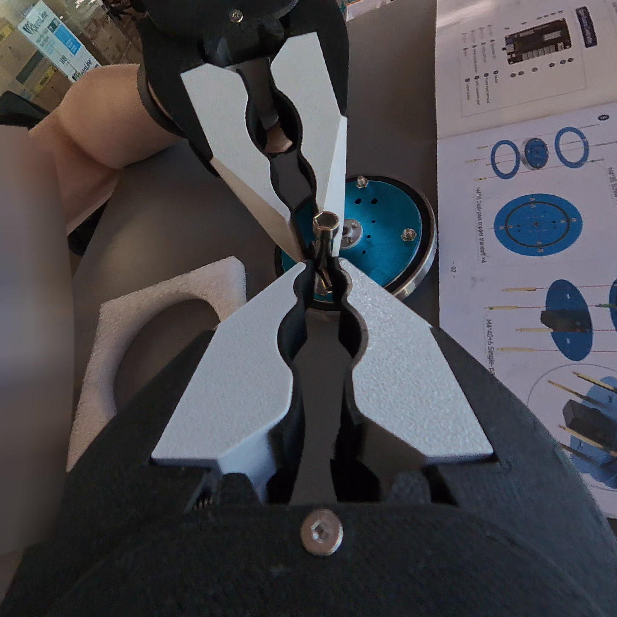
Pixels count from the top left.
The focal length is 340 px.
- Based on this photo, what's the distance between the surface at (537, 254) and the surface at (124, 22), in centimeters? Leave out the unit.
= 689.4
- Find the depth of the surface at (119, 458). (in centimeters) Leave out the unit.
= 6.7
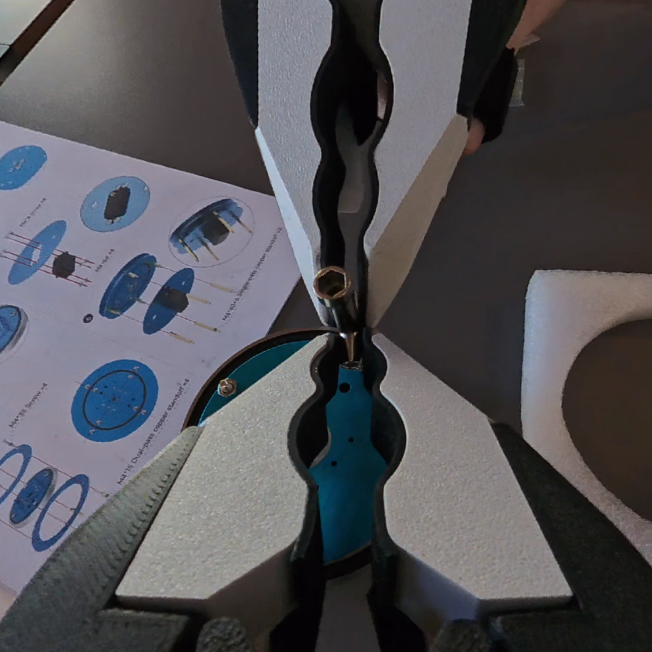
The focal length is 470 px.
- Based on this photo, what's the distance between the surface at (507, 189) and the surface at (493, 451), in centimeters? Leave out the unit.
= 18.2
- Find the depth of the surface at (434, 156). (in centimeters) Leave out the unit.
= 13.4
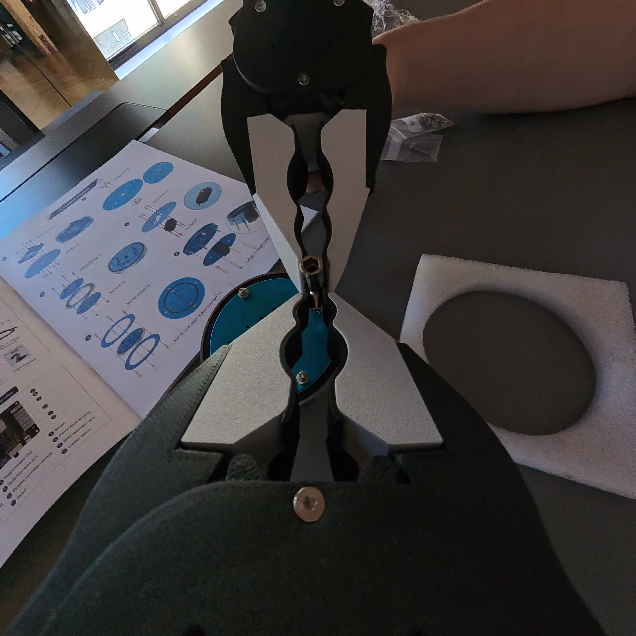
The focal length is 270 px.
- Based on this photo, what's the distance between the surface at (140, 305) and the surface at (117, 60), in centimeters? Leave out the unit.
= 396.7
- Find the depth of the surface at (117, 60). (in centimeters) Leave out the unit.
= 264.6
